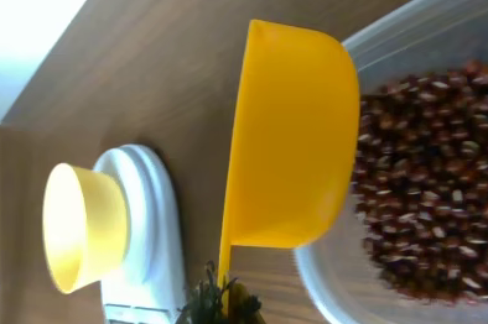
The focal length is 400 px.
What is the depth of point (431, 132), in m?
0.160
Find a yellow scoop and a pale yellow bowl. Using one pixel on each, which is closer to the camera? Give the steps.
Yellow scoop: pixel (296, 114), depth: about 9.6 cm
Pale yellow bowl: pixel (84, 209), depth: about 33.5 cm
Compare the depths: 9.6 < 33.5
Answer: yellow scoop
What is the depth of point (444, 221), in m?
0.159
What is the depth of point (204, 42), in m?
0.358
